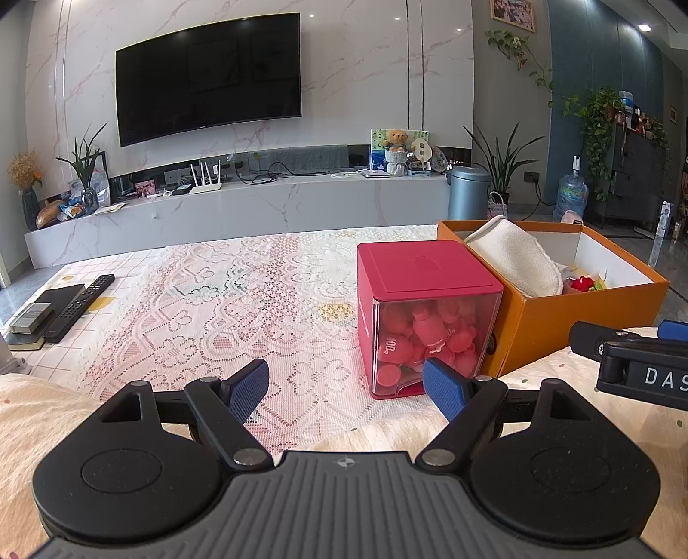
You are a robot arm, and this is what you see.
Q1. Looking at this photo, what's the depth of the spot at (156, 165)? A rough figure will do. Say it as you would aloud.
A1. one hundred seventy-four centimetres

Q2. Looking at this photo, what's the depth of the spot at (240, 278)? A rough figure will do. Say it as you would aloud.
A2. fifty-seven centimetres

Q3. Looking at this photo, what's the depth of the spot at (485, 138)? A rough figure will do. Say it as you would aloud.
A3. one hundred ninety-seven centimetres

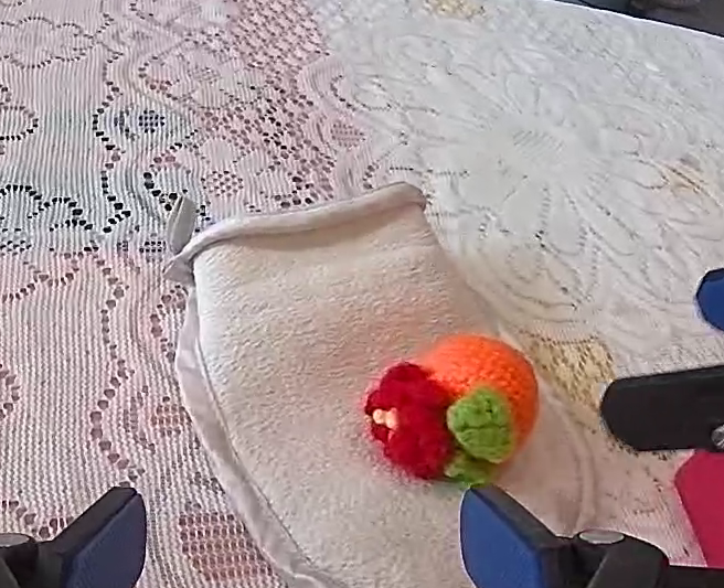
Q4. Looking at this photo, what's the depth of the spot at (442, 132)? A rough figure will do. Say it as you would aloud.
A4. forty-three centimetres

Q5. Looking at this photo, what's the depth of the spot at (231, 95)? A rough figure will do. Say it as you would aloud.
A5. forty centimetres

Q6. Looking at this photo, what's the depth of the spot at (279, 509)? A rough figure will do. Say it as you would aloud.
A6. twenty-four centimetres

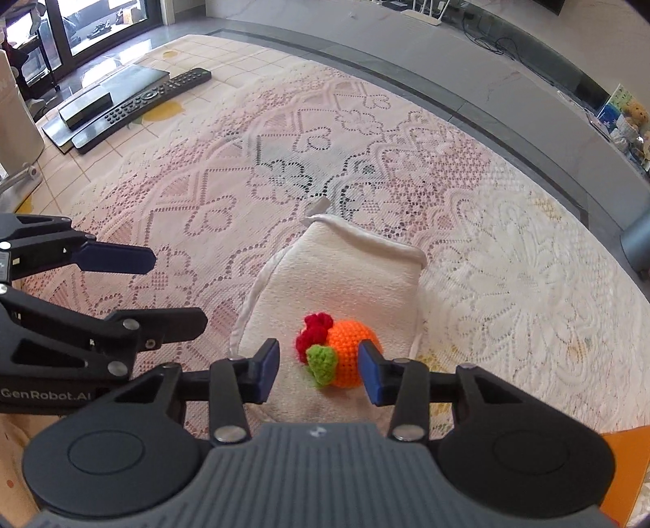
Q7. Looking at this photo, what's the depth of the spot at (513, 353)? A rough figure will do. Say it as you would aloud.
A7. twenty-three centimetres

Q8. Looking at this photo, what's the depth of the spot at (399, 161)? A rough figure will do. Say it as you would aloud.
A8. thirty-one centimetres

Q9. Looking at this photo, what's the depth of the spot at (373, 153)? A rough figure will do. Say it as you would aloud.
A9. thirty-one centimetres

